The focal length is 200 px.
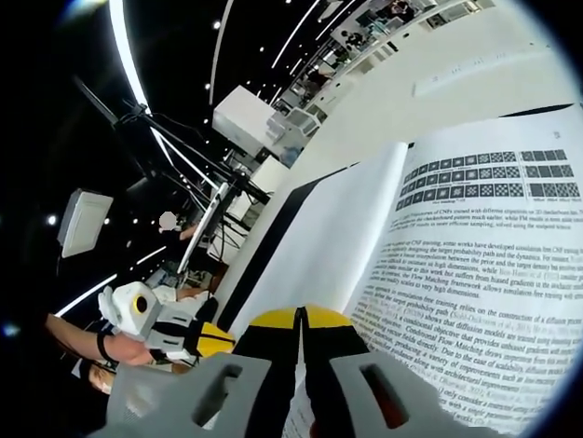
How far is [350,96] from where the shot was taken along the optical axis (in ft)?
1.91

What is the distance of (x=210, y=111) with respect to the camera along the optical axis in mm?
3978

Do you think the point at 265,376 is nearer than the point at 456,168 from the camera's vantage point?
Yes

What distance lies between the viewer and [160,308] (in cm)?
22.8

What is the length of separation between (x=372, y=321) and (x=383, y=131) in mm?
232

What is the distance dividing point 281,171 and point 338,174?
181.7 centimetres

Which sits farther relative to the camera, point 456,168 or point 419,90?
point 419,90

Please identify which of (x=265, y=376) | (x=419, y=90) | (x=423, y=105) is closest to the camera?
(x=265, y=376)

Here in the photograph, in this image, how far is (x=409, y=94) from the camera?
0.22 m

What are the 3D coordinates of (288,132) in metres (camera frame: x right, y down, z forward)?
(-0.070, -1.646, 3.511)

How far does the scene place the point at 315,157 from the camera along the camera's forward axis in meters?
0.44

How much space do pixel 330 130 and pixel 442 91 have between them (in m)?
0.37

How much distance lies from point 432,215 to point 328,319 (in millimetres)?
79

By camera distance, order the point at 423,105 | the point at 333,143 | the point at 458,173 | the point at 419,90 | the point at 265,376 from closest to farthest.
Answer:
the point at 265,376 → the point at 458,173 → the point at 423,105 → the point at 419,90 → the point at 333,143

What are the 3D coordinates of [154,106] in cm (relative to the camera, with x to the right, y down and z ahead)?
(-236.6, -192.4, 234.2)

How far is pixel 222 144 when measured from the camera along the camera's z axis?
465.8cm

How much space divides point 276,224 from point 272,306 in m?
0.20

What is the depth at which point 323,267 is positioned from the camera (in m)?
0.16

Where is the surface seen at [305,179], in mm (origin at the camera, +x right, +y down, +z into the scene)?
(27, -79, 388)

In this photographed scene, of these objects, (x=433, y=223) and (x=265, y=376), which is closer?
(x=265, y=376)

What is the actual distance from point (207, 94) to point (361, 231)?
15.305 ft

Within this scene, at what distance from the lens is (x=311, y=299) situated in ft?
0.48

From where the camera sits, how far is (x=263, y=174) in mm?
1950
